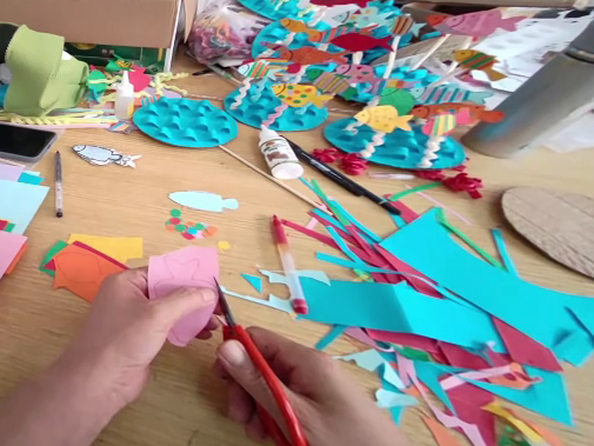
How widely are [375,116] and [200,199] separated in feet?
0.802

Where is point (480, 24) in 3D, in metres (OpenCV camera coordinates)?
(0.225, -0.337, 0.594)

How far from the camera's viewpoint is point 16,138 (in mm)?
433

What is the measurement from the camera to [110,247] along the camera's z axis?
0.363 meters

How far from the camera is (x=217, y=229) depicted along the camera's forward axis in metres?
0.425

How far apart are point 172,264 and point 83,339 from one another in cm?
9.4

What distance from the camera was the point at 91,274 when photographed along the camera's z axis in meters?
0.338

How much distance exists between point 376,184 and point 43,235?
391 millimetres

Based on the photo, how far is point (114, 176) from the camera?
1.388 ft

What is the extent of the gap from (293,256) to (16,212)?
283mm

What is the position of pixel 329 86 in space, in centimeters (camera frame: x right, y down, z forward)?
(5.4, -23.3, 54.8)

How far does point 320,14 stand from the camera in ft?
2.075

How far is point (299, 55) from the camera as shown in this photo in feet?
1.838

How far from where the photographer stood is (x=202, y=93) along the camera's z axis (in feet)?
1.989

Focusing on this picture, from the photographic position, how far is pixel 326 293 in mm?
413

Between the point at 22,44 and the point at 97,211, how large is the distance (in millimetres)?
253

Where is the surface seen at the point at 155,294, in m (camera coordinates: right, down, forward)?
(-0.093, 0.075, 0.289)
